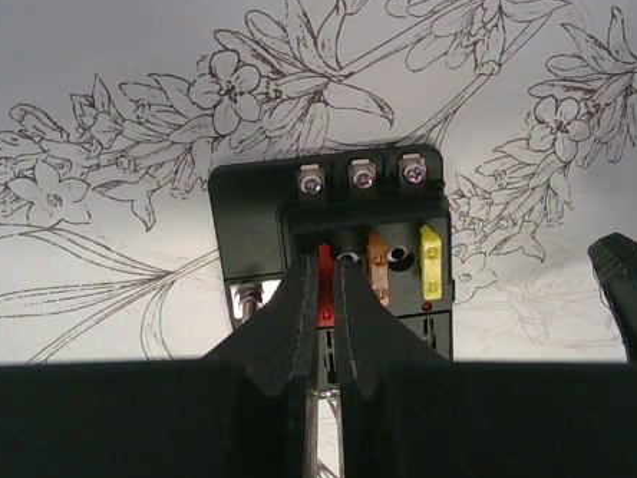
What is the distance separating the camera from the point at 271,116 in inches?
6.43

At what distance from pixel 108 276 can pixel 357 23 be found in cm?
10.9

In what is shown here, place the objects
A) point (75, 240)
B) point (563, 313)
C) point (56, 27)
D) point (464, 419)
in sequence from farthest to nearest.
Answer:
1. point (563, 313)
2. point (75, 240)
3. point (56, 27)
4. point (464, 419)

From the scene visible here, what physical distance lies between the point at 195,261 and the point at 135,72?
60 mm

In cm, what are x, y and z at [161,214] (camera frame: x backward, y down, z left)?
(-17.3, -0.8, 4.8)

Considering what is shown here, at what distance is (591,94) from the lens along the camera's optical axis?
0.167 meters

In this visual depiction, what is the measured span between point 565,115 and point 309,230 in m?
0.088

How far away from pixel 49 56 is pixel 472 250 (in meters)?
0.140

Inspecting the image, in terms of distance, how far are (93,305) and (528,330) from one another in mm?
149

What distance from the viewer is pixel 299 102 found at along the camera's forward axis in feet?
0.532

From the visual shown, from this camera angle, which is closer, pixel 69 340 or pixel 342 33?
pixel 342 33

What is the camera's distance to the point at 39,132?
0.527 feet

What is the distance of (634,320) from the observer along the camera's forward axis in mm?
148

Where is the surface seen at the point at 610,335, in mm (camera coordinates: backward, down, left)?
(-204, 35, -107)

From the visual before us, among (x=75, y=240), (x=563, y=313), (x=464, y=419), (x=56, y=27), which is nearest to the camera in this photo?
(x=464, y=419)

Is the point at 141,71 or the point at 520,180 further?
the point at 520,180

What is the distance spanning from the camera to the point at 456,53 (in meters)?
0.160

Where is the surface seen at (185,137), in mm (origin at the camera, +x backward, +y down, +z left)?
(-164, -30, 39)

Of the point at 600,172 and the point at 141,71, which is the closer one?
the point at 141,71

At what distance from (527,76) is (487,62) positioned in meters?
0.014

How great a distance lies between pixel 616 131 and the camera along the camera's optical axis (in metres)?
0.173

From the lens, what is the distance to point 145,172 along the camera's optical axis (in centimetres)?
16.7

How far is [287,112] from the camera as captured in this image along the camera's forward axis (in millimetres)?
163
